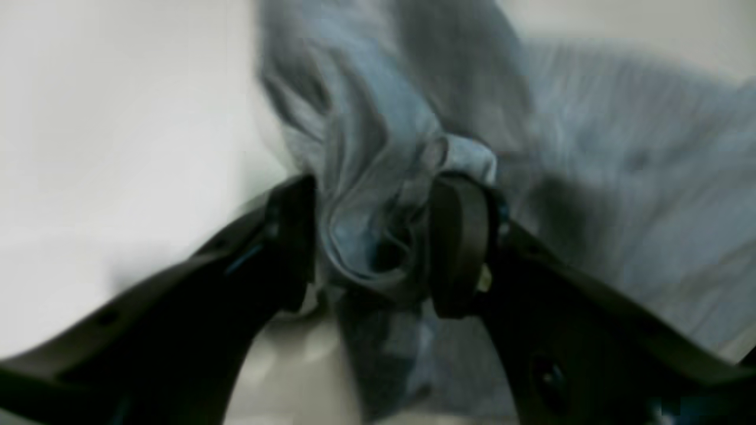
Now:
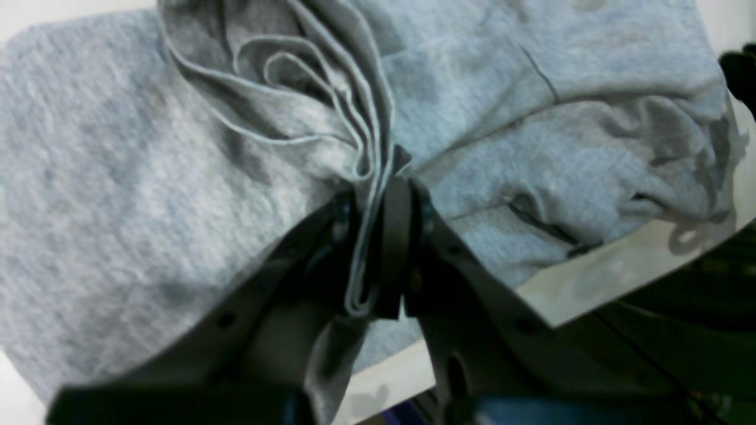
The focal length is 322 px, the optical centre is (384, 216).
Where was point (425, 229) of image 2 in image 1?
on the gripper
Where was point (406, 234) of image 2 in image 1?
on the gripper
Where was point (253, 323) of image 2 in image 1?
on the gripper
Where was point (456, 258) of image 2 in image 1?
on the gripper
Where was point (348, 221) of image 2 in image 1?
on the gripper
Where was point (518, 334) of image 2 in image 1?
on the gripper
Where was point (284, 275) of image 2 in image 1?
on the gripper
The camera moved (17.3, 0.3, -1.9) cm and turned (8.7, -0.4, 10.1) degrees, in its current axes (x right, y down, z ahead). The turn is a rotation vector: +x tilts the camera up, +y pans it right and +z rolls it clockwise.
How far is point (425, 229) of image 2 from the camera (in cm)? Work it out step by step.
Same point in image 1: it moves with the camera, so can't triangulate
Estimated depth ~ 9.3 cm
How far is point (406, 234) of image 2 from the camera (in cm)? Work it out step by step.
Same point in image 1: it moves with the camera, so can't triangulate
Estimated depth ~ 9.5 cm
